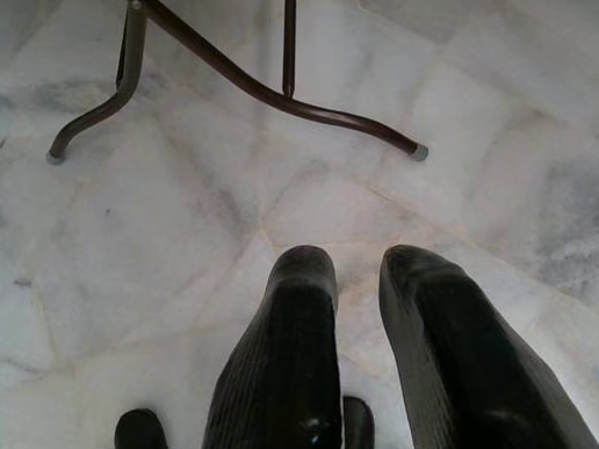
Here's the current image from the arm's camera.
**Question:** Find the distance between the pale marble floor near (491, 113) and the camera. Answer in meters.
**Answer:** 0.768

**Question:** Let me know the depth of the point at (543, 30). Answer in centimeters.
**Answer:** 83.1

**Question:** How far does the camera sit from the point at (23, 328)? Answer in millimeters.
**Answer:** 756

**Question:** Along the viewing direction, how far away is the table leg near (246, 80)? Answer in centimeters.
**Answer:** 61.6

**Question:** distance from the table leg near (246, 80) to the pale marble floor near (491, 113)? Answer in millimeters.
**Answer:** 412

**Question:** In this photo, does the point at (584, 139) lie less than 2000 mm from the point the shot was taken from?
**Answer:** Yes.

